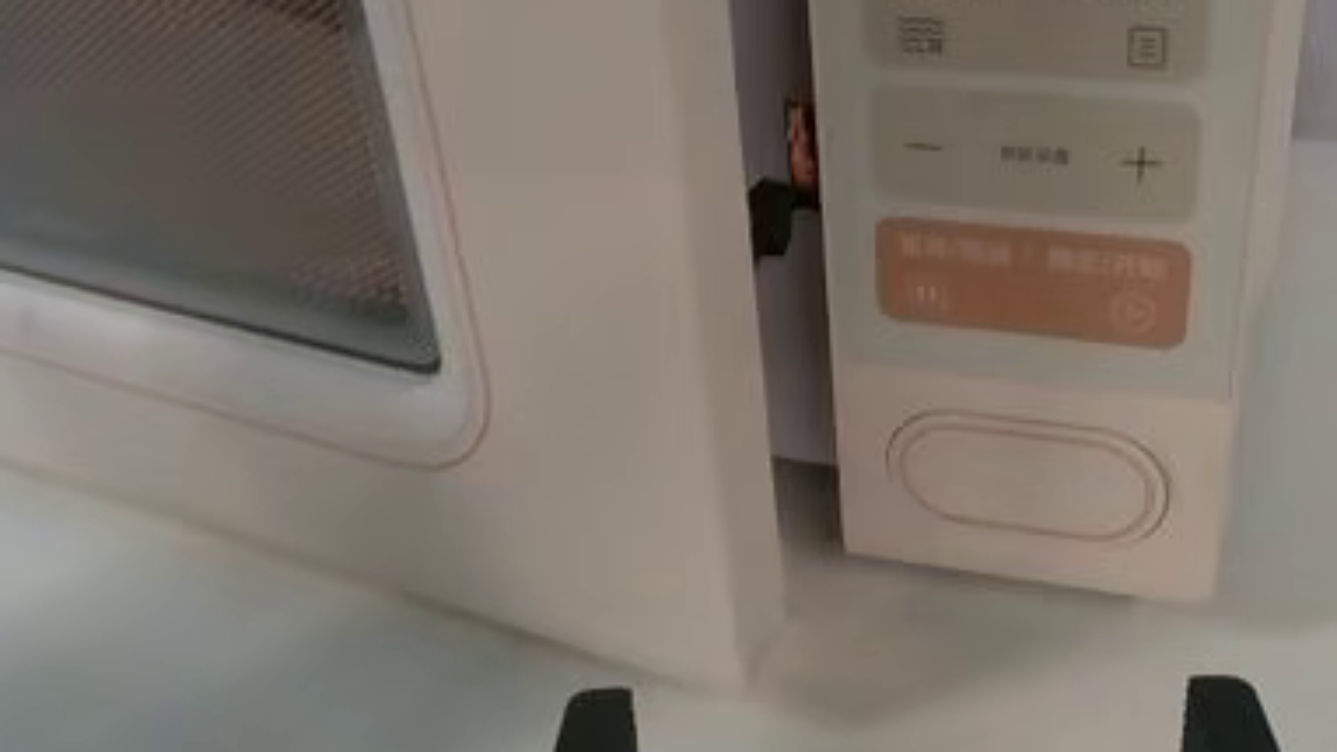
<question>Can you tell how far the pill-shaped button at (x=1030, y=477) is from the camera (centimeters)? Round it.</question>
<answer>28cm or so.</answer>
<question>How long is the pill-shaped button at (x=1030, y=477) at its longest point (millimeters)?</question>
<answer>Roughly 56mm.</answer>
